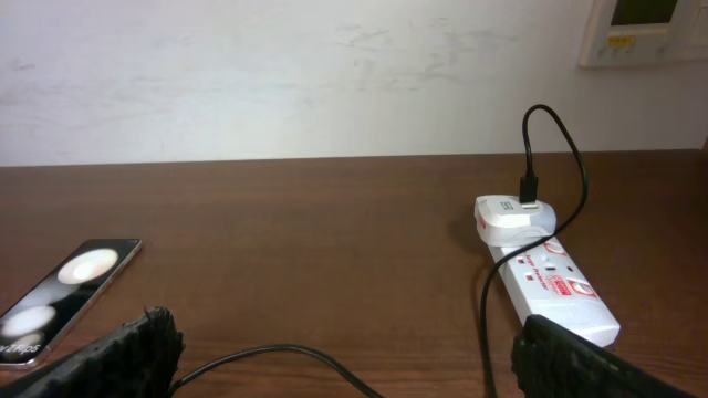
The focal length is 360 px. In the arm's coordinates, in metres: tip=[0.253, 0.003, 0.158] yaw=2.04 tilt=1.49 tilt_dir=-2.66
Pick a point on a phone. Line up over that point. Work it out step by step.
Phone: at (38, 320)
Where the gripper would land: below the picture
Offset right in the picture: about -0.292 m
Offset up in the picture: about 0.157 m
Picture right, in the arm's axes = (cos(yaw), sin(yaw)) = (cos(2.04), sin(2.04)) = (-0.452, 0.892)
Picture up, in the arm's axes = (-sin(yaw), cos(yaw)) = (-0.892, -0.452)
Move = offset right * picture right + offset up * picture up = -0.292 * (-0.452, 0.892) + 0.157 * (-0.892, -0.452) = (-0.008, -0.331) m
Goal = tip + move = (0.253, 0.003) + (-0.008, -0.331) = (0.245, -0.328) m
Length of the move = sqrt((-0.008)^2 + (-0.331)^2) = 0.331 m
Lined up already (within 0.02 m)? 0.331 >= 0.02, so no
